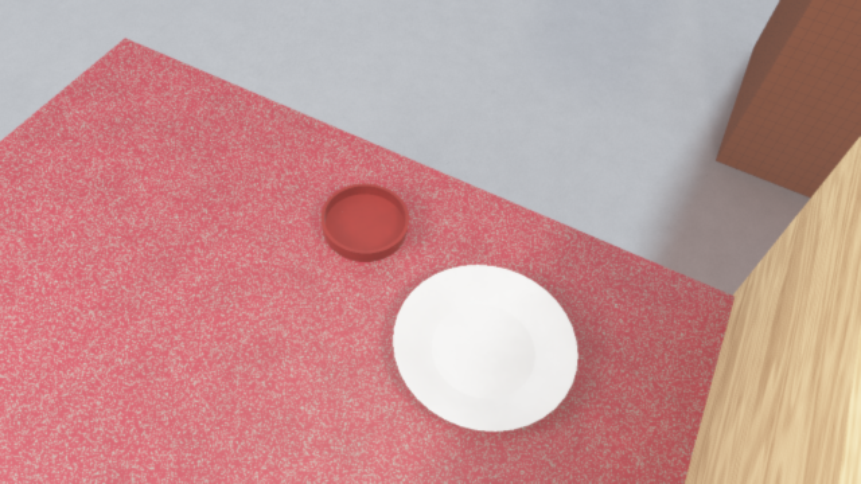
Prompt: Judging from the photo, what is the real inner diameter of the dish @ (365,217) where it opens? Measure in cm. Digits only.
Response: 11.6

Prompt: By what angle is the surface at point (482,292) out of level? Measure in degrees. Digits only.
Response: 22

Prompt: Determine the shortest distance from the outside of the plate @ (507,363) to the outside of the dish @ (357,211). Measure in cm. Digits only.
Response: 7.1

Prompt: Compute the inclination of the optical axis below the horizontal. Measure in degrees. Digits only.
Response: 54

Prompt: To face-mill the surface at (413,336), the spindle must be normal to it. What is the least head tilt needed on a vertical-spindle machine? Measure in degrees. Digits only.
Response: 26

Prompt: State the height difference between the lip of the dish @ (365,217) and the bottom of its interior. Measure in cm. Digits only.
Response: 1.8

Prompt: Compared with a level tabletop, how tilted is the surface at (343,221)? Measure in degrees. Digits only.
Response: 0

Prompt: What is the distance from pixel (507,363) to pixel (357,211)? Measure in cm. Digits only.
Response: 31.3

